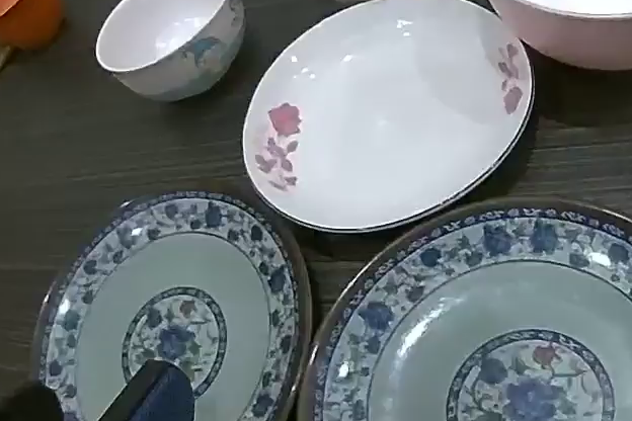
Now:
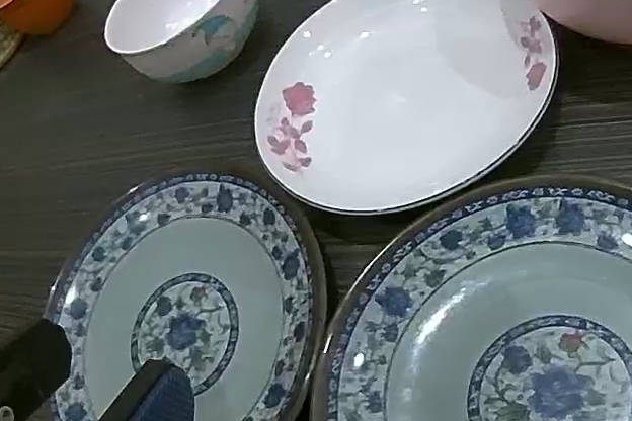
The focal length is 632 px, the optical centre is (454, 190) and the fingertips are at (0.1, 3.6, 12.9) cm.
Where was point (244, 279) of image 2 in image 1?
[232, 293]
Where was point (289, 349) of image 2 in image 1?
[275, 360]
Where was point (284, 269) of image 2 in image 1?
[271, 284]
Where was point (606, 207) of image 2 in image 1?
[578, 227]
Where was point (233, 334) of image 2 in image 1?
[221, 346]
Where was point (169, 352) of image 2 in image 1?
[162, 360]
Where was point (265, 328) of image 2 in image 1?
[253, 340]
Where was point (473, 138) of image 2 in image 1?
[453, 159]
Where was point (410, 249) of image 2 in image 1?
[392, 266]
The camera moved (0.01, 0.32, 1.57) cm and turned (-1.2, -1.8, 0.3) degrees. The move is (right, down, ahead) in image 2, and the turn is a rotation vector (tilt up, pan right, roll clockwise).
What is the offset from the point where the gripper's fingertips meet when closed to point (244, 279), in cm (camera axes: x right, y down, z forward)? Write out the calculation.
In image 1: (232, 293)
Lens distortion: too large to triangulate
Depth by eye ~ 31.3 cm
Right of the camera ~ -10.9 cm
Down from the camera ~ 4.7 cm
From the fingertips = (right, down, depth) - fingertips = (-10.9, 4.7, 31.3) - (0.1, 3.6, 12.9) = (-11.0, 1.1, 18.4) cm
Would closing now pinch that exact spot? no
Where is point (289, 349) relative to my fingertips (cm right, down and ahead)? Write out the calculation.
In image 1: (275, 360)
Lens distortion: too large to triangulate
Depth by eye ~ 28.0 cm
Right of the camera ~ -7.7 cm
Down from the camera ~ 7.4 cm
From the fingertips = (right, down, depth) - fingertips = (-7.7, 7.4, 28.0) - (0.1, 3.6, 12.9) = (-7.8, 3.8, 15.1) cm
Would closing now pinch that exact spot? no
